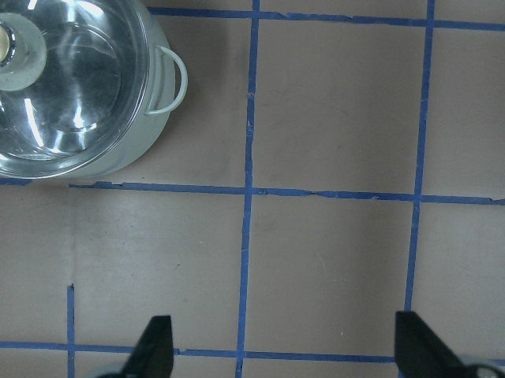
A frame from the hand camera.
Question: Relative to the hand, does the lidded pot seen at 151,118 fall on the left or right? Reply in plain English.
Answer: The lidded pot seen at 151,118 lies to the gripper's left.

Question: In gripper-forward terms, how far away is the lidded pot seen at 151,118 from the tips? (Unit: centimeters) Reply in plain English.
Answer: Counting only the direction the gripper points, the lidded pot seen at 151,118 is ahead of the jaw tips by 24.6cm.

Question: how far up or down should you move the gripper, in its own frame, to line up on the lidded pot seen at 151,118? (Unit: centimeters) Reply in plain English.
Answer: The up/down offset of the lidded pot seen at 151,118 from the tool axis, in gripper coordinates, is 11.0cm up.

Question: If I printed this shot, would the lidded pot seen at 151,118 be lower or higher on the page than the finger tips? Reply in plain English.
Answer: In the shot, the lidded pot seen at 151,118 appears higher than the finger tips.

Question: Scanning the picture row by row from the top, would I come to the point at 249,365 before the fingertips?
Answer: No.

